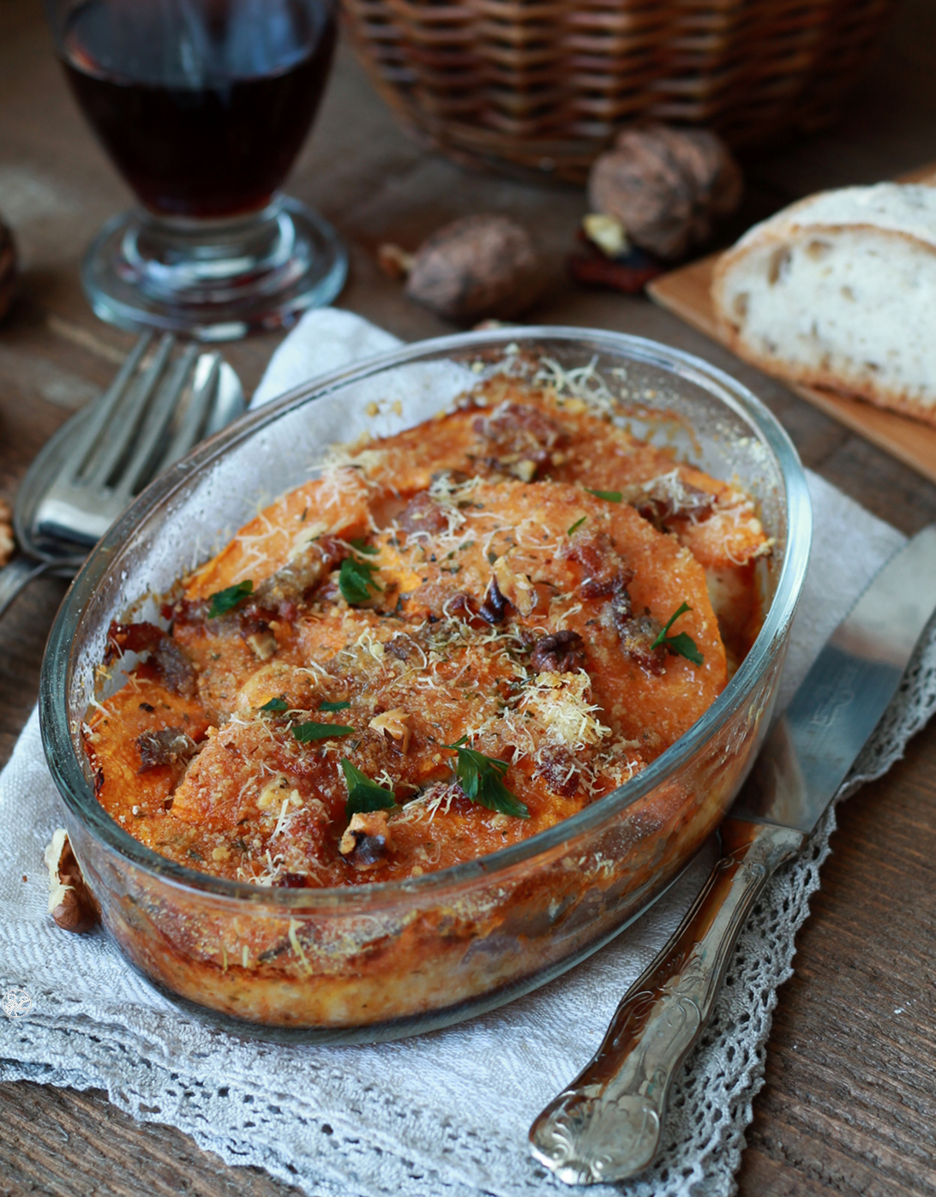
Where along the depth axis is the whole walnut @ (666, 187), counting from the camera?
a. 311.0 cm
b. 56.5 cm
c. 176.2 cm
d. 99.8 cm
b
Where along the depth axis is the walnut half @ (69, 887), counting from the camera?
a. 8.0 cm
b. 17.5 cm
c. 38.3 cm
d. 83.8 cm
c
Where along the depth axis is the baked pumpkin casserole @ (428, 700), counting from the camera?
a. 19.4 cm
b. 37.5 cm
b
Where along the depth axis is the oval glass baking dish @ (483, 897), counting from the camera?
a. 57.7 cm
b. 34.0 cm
b
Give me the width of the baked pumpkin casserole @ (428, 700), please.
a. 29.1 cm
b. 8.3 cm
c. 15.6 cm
c
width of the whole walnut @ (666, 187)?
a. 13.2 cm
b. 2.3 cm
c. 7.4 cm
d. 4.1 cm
d
